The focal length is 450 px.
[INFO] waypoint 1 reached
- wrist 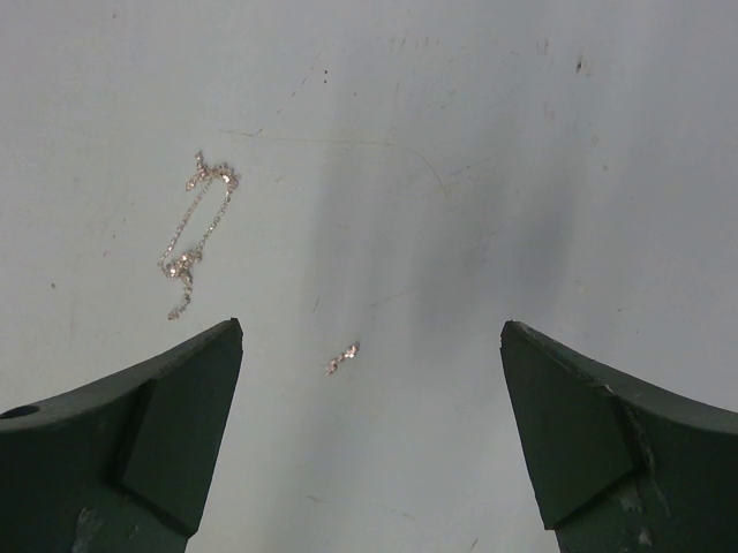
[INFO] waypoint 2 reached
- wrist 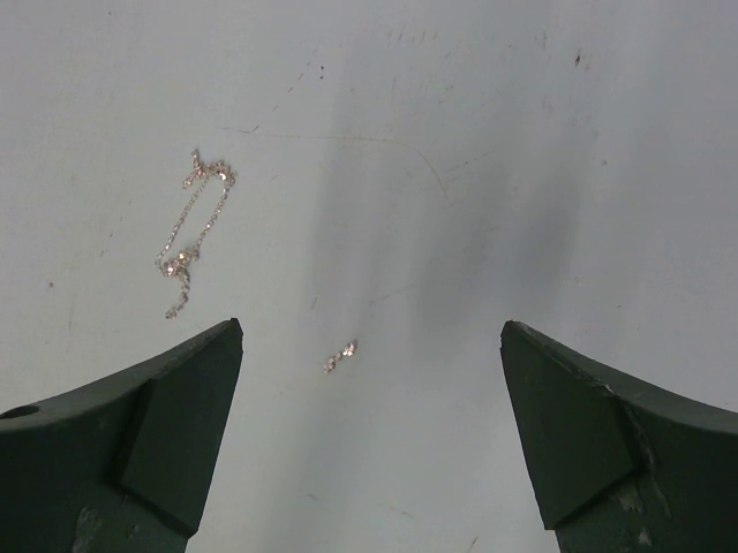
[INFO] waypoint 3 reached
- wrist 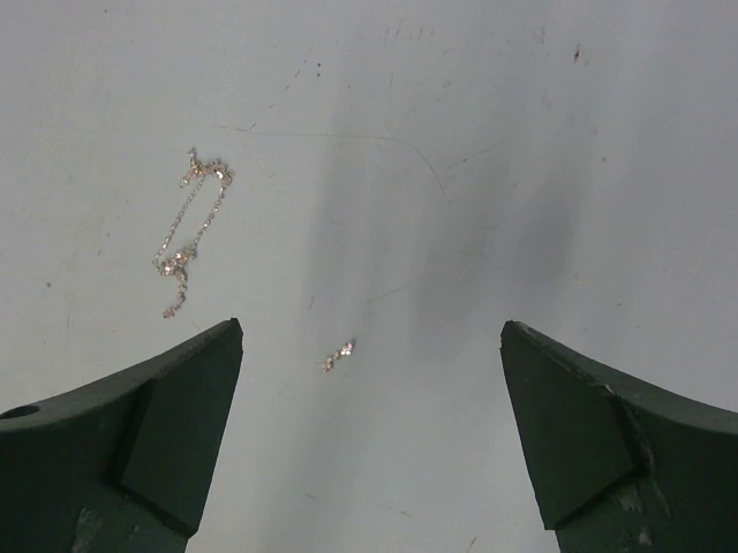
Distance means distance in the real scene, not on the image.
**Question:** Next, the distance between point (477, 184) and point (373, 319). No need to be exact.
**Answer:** Approximately 10 centimetres

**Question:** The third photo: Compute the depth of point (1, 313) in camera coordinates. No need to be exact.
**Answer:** Approximately 37 centimetres

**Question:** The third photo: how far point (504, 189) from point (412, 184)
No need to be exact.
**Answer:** Approximately 5 centimetres

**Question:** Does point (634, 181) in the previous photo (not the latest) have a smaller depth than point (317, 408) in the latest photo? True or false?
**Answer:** True

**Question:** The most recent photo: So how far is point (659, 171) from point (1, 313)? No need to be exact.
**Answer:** Approximately 49 centimetres

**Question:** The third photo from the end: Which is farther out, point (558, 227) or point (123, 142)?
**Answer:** Point (123, 142)

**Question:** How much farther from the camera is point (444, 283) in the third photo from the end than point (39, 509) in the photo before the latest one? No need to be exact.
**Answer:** 21 centimetres

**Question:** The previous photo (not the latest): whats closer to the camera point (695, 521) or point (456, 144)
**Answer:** Point (695, 521)

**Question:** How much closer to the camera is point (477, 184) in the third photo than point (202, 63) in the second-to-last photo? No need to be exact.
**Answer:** 6 centimetres

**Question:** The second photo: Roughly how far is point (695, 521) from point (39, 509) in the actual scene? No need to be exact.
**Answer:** Approximately 9 centimetres

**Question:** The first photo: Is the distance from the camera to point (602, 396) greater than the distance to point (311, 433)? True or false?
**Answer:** False

